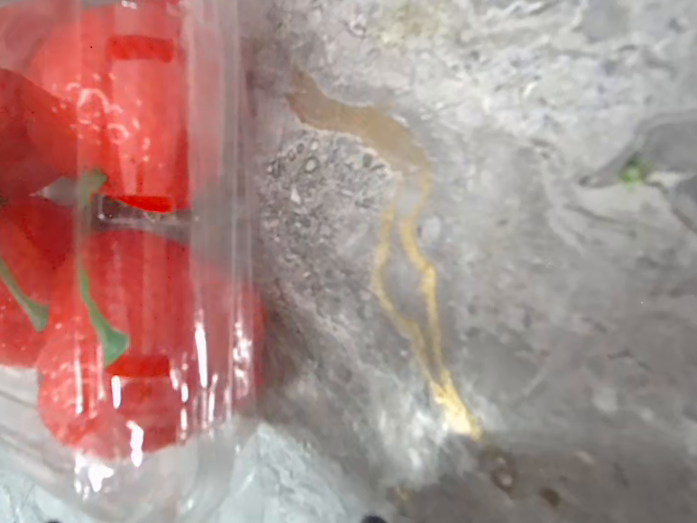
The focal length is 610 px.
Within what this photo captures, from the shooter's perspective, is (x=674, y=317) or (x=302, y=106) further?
(x=302, y=106)

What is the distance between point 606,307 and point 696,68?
1.25 inches

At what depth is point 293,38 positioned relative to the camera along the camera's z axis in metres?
0.114

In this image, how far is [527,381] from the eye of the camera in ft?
0.338

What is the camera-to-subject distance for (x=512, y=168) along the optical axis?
3.94 inches

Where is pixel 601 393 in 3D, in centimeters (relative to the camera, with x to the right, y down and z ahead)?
(3.5, 1.7, 9.9)

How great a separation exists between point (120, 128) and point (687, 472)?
0.095 metres

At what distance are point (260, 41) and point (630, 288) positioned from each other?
0.245 ft

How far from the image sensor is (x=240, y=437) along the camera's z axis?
130 millimetres

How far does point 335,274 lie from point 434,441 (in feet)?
0.103

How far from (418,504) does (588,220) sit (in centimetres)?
5.3

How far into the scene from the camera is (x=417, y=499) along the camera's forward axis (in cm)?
11.4

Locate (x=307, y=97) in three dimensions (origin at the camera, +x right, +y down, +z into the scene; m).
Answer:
(-0.009, -0.029, 0.115)

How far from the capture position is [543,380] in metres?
0.102

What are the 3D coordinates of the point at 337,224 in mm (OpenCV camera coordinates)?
(-3, -7, 115)

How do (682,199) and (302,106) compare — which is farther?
(302,106)

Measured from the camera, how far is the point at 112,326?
9.7cm

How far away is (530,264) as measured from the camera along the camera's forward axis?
0.330ft

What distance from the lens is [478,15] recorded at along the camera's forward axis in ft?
0.326

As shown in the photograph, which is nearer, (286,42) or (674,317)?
(674,317)

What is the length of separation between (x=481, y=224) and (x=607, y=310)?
20mm
